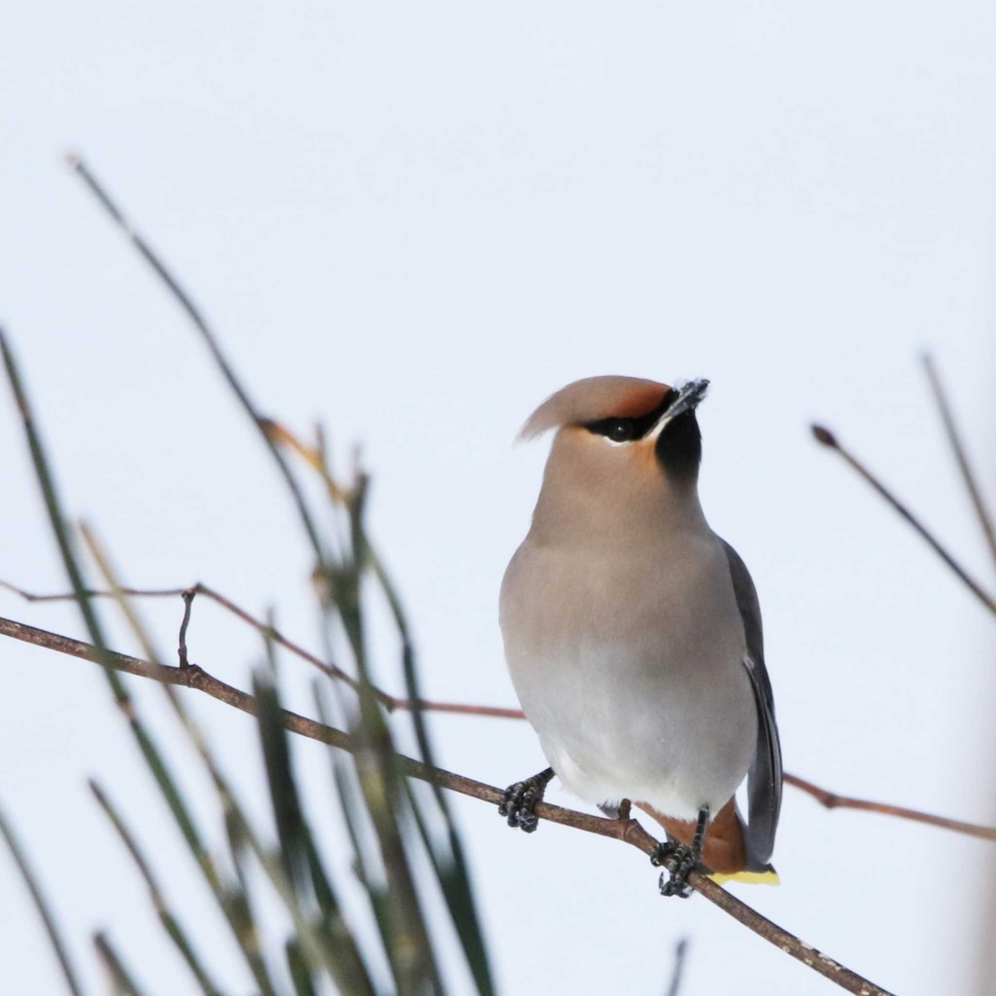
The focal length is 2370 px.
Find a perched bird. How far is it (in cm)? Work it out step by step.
Location: (642, 635)
Endpoints: (587, 381), (686, 895)
Apparent size = √((686 − 587)² + (895 − 381)²) = 523 px
True size ≈ 13.3 cm
Depth = focal length × true size ÷ apparent size = 2370 × 13.3 ÷ 523 = 60.3 cm
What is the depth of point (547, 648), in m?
0.595
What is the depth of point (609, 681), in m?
0.593
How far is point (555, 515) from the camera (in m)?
0.606
